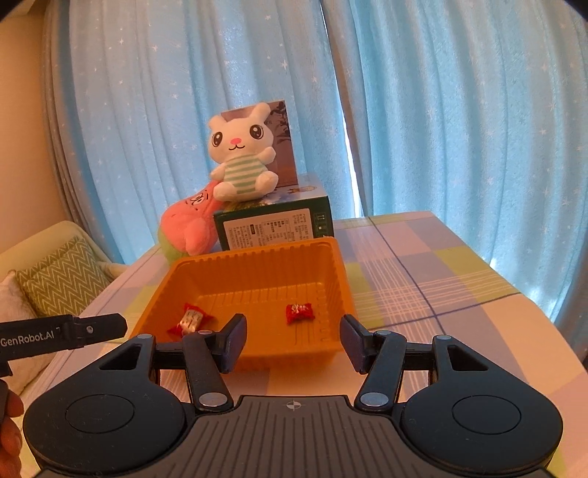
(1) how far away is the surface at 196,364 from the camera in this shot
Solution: Approx. 72 millimetres
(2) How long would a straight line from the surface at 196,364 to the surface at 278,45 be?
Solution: Approx. 823 millimetres
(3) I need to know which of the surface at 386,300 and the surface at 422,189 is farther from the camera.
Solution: The surface at 422,189
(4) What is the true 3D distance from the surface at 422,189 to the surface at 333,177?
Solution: Approx. 255 millimetres
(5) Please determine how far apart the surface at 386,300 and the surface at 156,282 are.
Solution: Approx. 454 millimetres
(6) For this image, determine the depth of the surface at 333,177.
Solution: Approx. 682 millimetres
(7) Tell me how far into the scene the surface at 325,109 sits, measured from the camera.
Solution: Approx. 602 millimetres
